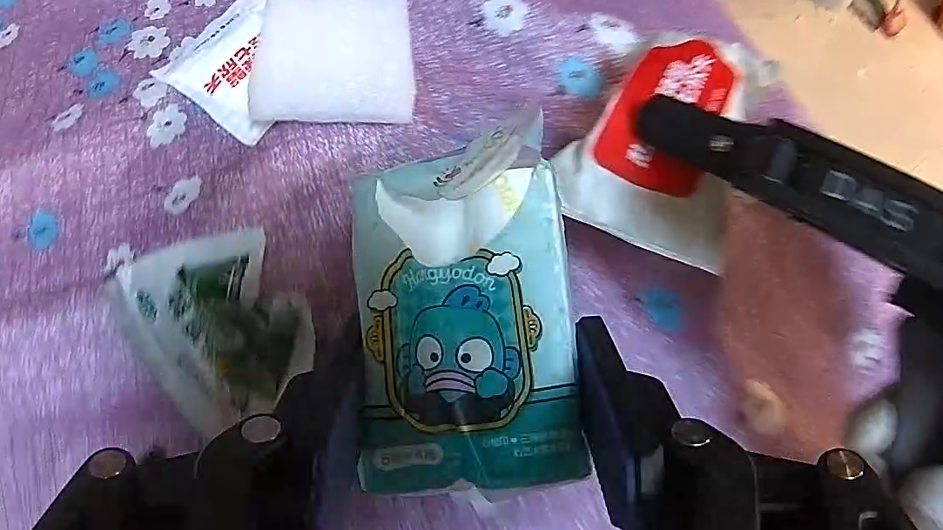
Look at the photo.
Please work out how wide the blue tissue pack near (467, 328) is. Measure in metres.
0.044 m
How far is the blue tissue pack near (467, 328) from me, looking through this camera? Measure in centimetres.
10.5 cm
